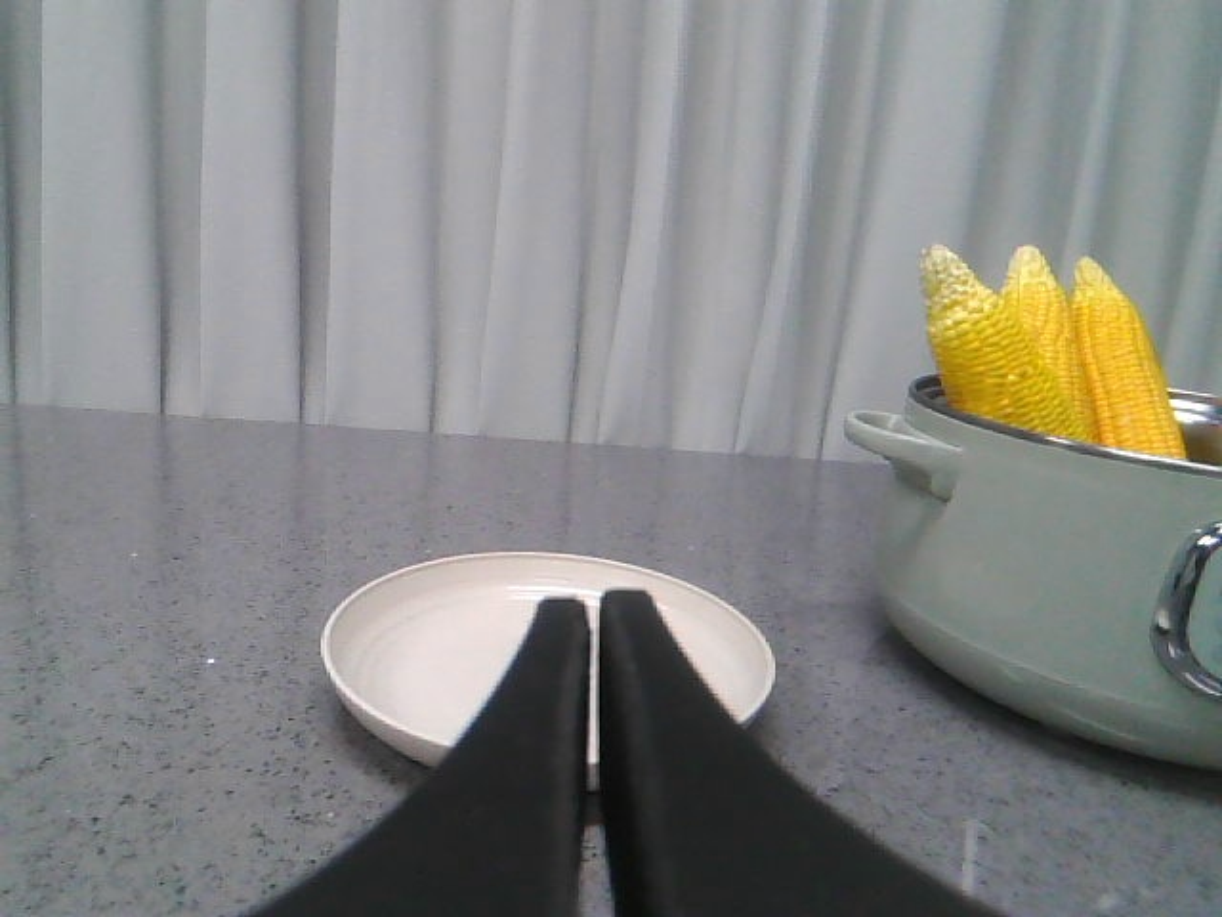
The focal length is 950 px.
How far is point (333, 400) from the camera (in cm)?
84.9
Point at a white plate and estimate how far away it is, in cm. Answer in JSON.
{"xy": [417, 648], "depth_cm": 42.1}
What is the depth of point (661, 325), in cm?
84.8
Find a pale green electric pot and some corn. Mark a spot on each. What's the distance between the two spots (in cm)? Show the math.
Pale green electric pot: pixel (1045, 568), depth ≈ 39.2 cm
Corn: pixel (1117, 354), depth ≈ 52.4 cm
Gap in the image plane ≈ 14.1 cm
Depth gap = 52.4 − 39.2 = 13.2 cm
Distance = √(gap in the image plane² + depth gap²) = √(14.1² + 13.2²) = 19.3 cm
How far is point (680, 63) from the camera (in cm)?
78.8
